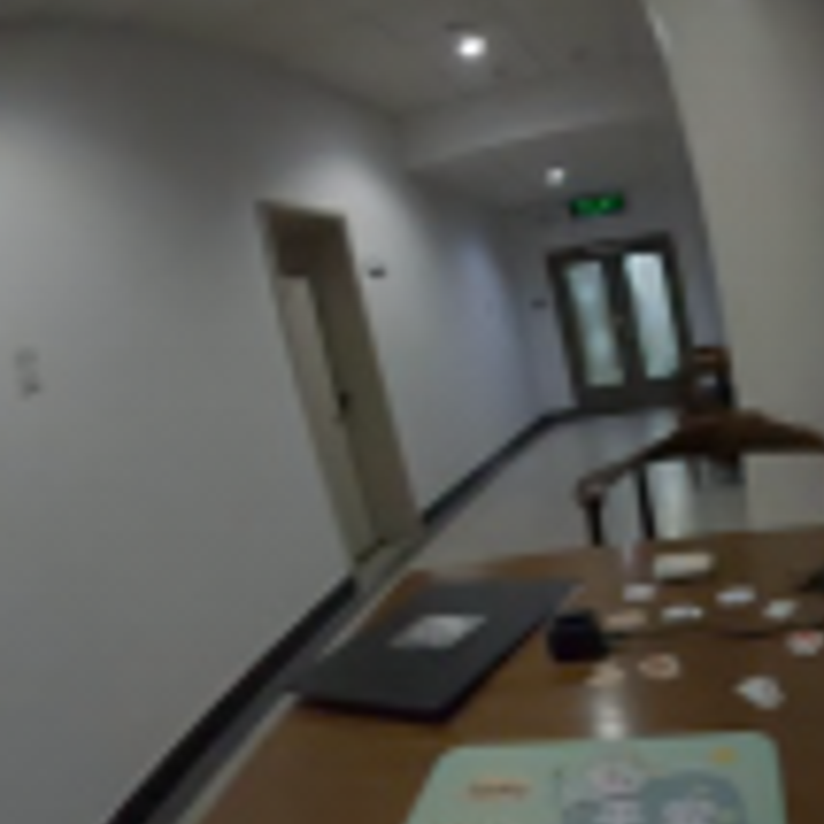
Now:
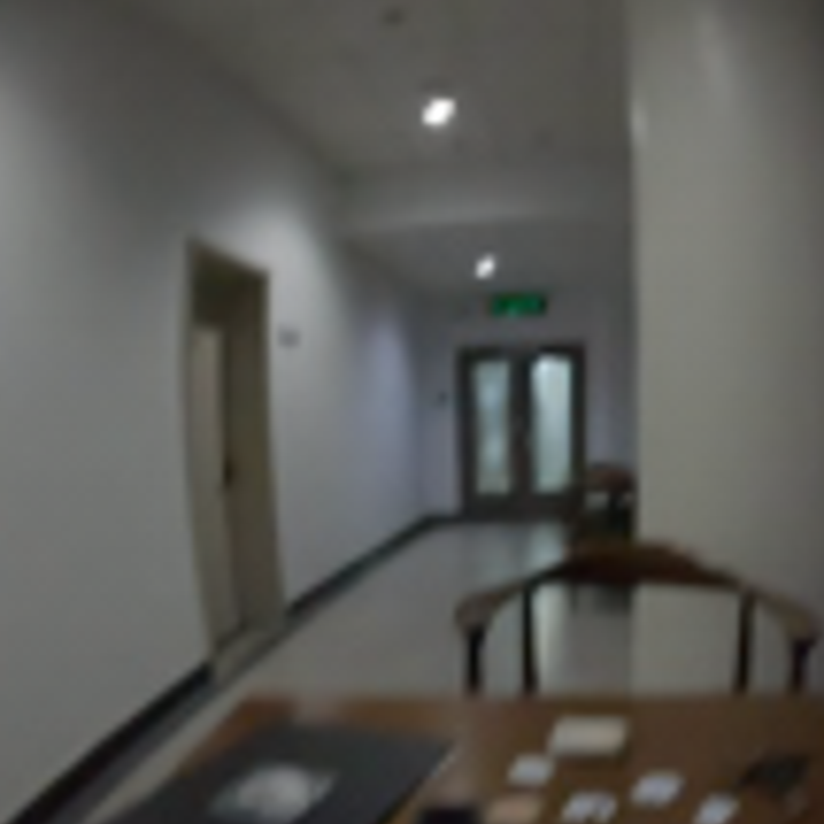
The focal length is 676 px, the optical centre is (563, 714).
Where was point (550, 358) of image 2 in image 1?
[638, 252]
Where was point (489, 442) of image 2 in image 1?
[593, 338]
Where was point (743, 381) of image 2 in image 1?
[807, 260]
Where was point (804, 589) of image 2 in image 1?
out of view
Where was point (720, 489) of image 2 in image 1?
[803, 359]
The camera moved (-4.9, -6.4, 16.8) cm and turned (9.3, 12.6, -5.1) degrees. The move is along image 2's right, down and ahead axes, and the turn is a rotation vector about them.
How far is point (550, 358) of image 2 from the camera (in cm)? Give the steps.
Same point in image 1: (638, 252)
Lens distortion: too large to triangulate
Depth ≈ 617.4 cm
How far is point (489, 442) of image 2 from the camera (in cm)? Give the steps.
Same point in image 1: (593, 338)
Lens distortion: too large to triangulate
Depth ≈ 657.1 cm
